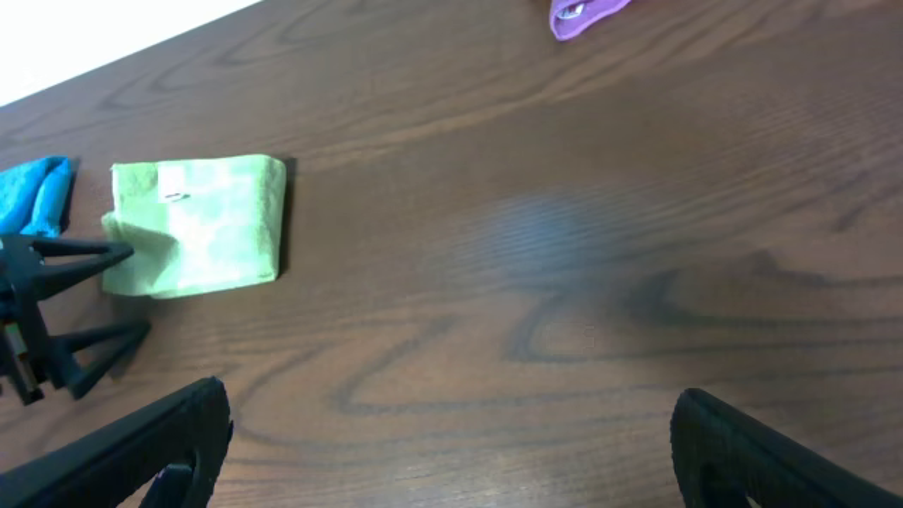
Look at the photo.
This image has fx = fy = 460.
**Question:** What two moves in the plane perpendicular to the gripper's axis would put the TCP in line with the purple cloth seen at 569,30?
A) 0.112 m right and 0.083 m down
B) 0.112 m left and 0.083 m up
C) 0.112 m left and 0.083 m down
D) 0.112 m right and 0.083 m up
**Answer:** D

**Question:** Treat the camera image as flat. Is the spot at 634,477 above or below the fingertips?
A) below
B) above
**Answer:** A

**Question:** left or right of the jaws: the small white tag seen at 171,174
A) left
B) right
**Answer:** A

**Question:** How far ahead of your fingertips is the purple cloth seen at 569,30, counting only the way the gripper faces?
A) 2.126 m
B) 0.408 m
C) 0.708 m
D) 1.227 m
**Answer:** B

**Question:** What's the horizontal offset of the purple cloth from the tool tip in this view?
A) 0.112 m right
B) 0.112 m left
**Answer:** A

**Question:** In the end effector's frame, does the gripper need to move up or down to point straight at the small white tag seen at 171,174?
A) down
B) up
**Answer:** A

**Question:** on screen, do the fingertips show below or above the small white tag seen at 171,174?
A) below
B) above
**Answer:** A

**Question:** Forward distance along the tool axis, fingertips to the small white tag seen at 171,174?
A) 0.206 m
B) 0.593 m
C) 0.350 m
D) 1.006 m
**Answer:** C

